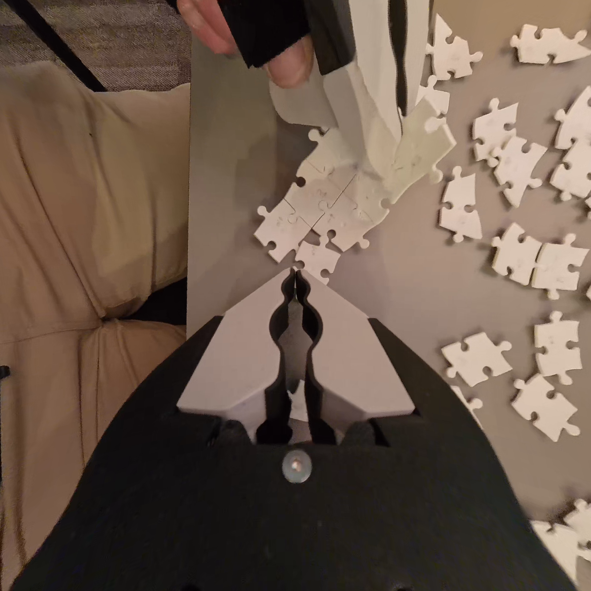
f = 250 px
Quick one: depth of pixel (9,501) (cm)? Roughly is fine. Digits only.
16
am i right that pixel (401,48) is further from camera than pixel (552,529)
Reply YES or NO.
NO.
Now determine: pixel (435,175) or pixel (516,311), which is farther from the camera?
pixel (516,311)
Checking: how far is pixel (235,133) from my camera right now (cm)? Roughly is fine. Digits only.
16
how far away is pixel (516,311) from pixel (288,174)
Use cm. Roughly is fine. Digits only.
17
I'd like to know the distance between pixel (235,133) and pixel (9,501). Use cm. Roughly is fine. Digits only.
29
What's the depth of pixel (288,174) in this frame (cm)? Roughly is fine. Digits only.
16
